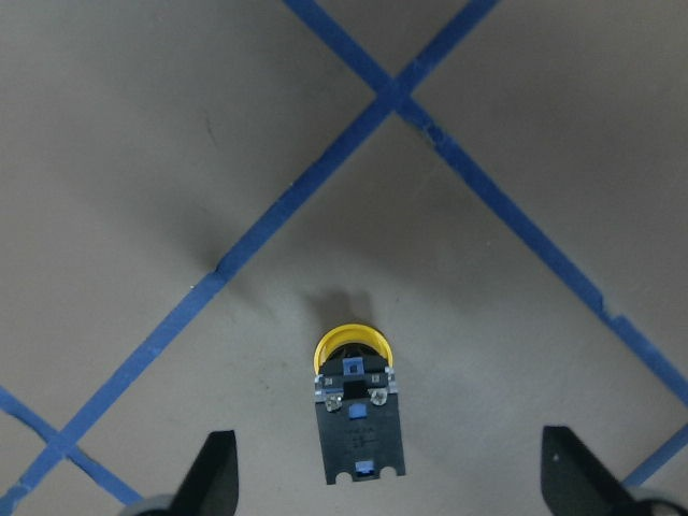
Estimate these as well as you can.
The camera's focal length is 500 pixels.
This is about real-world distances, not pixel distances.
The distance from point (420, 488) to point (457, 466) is 0.024 m.
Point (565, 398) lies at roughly 0.265 m from the camera.
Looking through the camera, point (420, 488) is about 0.278 m away.
